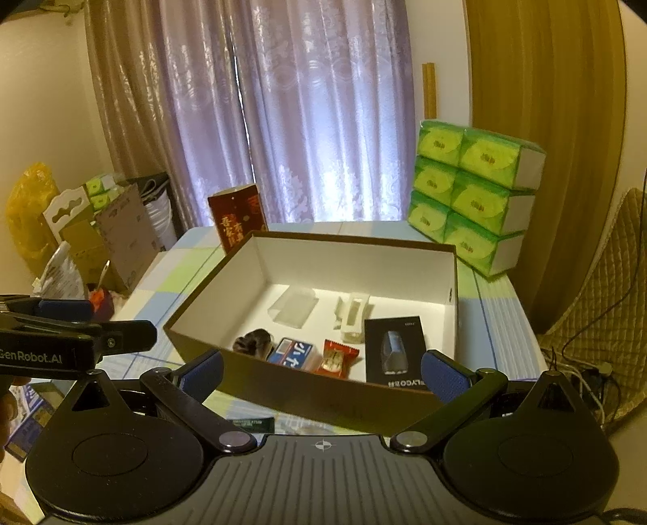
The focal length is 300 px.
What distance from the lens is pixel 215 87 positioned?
1.232 meters

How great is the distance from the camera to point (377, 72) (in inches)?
44.03

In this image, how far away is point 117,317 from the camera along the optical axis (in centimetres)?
53.8

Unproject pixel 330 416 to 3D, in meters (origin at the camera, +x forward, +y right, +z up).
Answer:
(0.322, 0.009, -0.157)

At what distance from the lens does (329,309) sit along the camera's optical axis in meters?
0.504

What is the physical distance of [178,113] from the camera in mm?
1322

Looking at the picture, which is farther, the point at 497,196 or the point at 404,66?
the point at 404,66

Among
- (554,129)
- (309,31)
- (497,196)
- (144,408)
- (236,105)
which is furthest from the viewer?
(236,105)

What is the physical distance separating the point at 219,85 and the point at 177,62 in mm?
301

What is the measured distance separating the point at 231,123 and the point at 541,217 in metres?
1.410

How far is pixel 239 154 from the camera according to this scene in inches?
56.40

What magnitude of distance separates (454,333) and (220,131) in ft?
4.979

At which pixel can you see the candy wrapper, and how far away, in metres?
(338, 358), 0.391 metres

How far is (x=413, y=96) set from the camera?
1157 mm

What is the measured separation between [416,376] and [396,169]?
127.1 cm

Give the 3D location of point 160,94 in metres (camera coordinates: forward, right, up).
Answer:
(1.233, -0.874, 0.997)

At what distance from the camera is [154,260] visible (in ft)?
4.563

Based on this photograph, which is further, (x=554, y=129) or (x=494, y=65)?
(x=554, y=129)

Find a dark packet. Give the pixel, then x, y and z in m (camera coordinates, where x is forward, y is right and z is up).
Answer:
(251,423), at (0.343, -0.089, -0.182)
